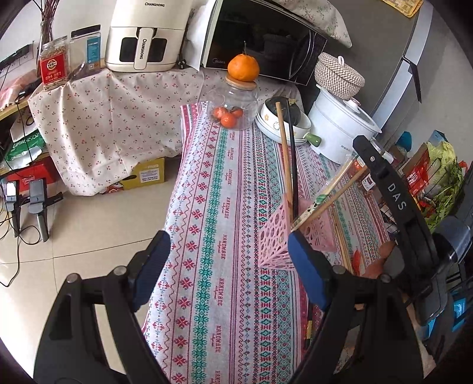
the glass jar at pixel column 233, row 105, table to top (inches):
4.7
